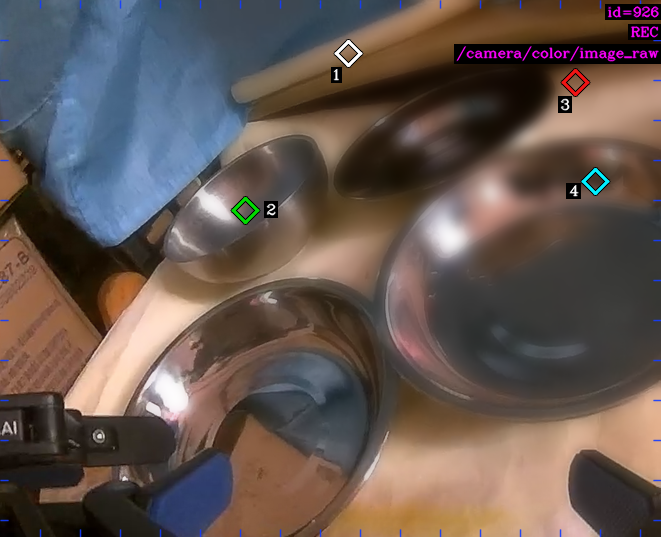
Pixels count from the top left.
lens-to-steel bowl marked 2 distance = 16.2 in
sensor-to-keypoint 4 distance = 10.0 in
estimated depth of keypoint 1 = 15.6 in
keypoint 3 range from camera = 13.1 in
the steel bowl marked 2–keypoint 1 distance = 5.8 in
